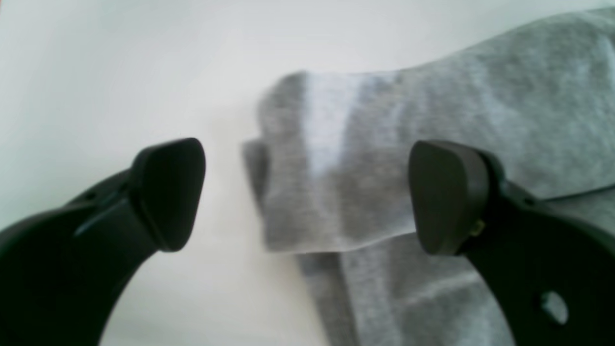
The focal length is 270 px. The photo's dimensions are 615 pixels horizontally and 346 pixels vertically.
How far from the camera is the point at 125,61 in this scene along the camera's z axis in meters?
0.159

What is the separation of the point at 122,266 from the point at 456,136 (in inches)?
5.76

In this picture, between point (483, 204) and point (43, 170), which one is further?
point (43, 170)

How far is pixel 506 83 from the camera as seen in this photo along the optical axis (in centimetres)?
13.4

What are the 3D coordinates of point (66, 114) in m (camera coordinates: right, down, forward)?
(-0.150, -0.036, 0.166)

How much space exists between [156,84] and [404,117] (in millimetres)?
142

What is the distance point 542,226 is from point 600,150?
0.398ft

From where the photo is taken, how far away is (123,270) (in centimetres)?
6.4

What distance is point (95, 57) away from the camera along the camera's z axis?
0.530 ft

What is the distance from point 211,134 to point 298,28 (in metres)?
0.076

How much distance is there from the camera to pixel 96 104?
0.534 feet

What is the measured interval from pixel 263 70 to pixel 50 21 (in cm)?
14.1

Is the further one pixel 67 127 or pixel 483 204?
pixel 67 127

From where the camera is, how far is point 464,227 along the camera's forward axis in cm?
6.8

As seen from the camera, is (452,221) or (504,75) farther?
(504,75)

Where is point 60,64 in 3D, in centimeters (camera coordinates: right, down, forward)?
(-15.3, -6.7, 16.5)

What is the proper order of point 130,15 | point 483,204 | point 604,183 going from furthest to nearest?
point 130,15 → point 604,183 → point 483,204

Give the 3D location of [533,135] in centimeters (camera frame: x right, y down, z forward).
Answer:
(11.4, -1.9, 13.2)

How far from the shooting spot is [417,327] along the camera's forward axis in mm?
138

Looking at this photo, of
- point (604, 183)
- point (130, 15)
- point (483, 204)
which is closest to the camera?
point (483, 204)

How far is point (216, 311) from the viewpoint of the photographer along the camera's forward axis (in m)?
0.157

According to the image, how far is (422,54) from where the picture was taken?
0.139 meters

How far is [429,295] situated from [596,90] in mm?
131
